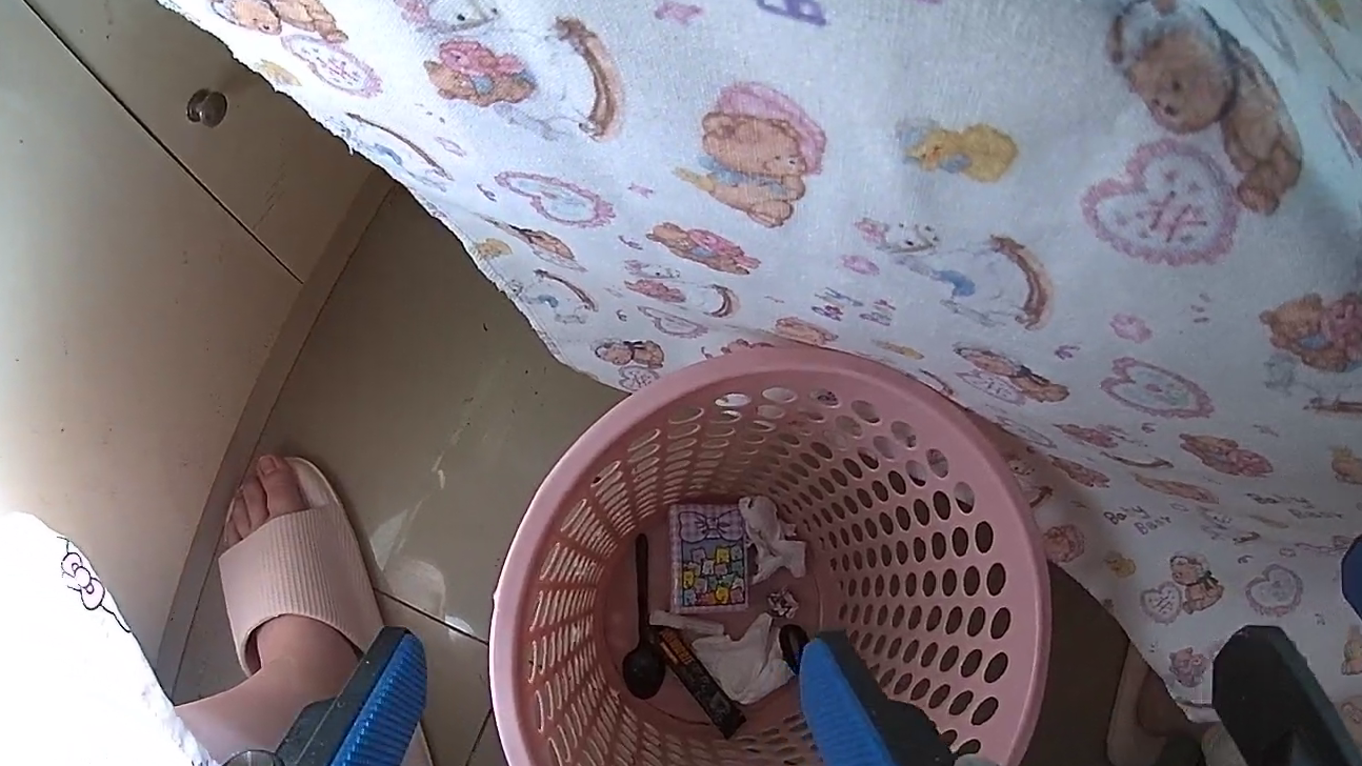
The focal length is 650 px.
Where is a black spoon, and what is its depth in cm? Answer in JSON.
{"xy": [642, 651], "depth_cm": 43.7}
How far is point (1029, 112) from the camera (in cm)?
6.3
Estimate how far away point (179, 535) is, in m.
0.378
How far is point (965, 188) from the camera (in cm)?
8.8
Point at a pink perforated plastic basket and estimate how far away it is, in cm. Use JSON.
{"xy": [772, 641], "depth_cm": 43.0}
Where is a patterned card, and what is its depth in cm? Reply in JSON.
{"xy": [710, 572], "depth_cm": 42.1}
